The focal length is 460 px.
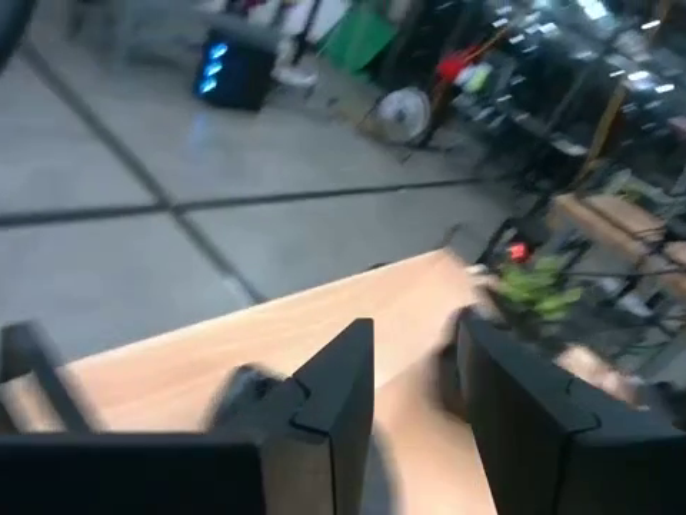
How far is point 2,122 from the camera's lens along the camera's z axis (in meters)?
2.127

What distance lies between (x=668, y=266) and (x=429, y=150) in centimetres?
348.0

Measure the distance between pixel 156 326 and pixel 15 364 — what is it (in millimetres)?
1461

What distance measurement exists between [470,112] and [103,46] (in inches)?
123.16

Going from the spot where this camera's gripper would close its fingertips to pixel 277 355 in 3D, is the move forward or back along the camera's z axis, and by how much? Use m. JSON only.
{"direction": "forward", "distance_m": 0.166}

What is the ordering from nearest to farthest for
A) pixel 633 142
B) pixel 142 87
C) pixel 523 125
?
pixel 142 87 < pixel 633 142 < pixel 523 125

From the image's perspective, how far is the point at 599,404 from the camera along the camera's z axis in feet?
0.207

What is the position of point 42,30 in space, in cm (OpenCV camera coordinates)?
(-195.0, -147.5, 315.1)

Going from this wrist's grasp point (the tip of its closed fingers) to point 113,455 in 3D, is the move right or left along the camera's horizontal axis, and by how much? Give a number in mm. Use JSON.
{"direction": "left", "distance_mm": 36}

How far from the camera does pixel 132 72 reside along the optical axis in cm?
323.5

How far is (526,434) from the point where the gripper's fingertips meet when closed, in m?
0.042

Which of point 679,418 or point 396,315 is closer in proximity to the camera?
point 396,315

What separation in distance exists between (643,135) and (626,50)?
0.762 metres

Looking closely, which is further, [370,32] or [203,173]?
[370,32]

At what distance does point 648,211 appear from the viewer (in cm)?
204.9

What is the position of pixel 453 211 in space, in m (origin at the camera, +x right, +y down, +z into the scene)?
(0.888, -0.371, 3.649)

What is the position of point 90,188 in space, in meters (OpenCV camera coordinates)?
(-1.042, -0.288, 1.994)

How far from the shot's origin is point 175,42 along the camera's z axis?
12.018 feet

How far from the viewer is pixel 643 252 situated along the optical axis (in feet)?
5.189

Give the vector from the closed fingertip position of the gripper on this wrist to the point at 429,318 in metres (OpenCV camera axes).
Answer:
(0.052, 0.029, 0.264)

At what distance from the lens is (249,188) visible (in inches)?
101.23

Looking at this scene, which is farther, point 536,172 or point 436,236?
point 536,172

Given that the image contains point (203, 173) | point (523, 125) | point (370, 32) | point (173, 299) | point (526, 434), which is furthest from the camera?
point (370, 32)

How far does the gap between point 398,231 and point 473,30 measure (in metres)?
2.543

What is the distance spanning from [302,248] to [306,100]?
2.595 m

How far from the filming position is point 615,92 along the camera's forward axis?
383.5 cm

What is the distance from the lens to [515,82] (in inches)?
167.28
